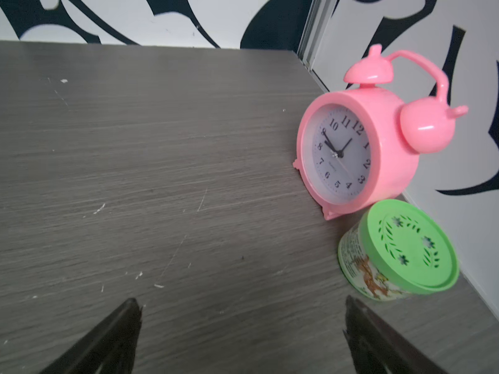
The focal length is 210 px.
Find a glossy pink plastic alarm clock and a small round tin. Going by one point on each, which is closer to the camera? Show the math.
Glossy pink plastic alarm clock: at (357, 152), depth ≈ 18.6 cm
Small round tin: at (405, 252), depth ≈ 15.6 cm
Depths: 15.6 < 18.6
Answer: small round tin
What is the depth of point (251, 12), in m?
0.414
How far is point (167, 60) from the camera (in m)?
0.365
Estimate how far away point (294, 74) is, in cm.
40.2
